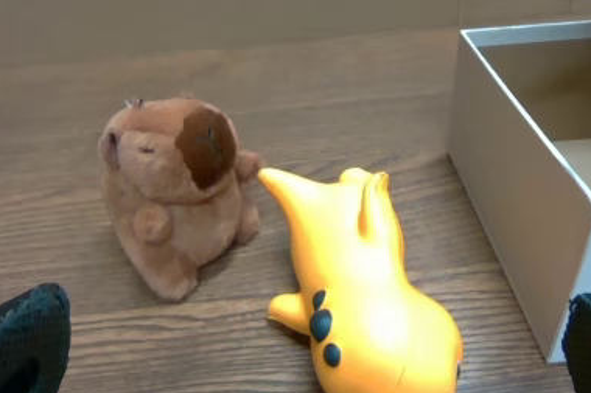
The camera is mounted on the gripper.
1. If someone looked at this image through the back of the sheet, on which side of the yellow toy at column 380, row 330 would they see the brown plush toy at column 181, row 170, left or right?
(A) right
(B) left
(A) right
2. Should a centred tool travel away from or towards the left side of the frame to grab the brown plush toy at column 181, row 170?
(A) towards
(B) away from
(A) towards
